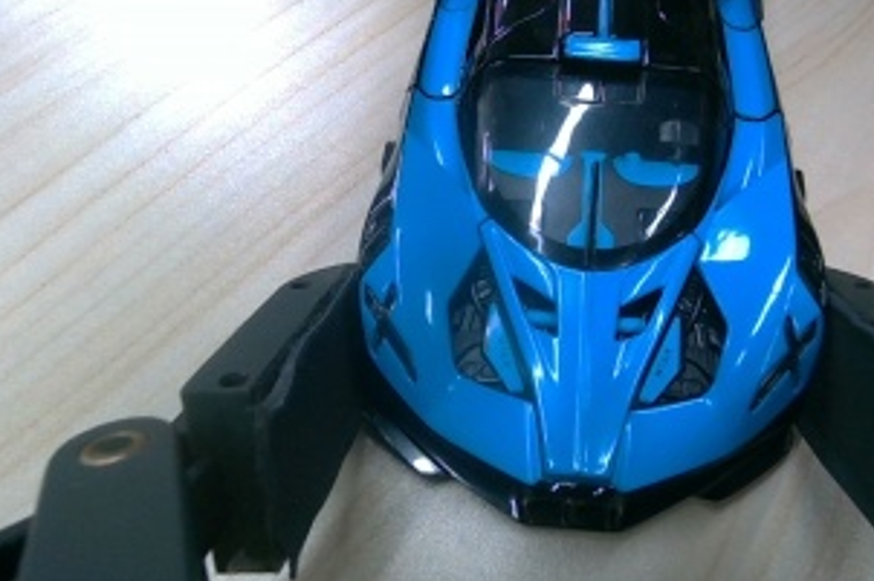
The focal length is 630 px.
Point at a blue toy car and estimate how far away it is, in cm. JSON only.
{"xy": [591, 258], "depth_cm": 8.0}
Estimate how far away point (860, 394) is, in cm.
7.4
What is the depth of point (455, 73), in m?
0.094
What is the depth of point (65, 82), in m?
0.141
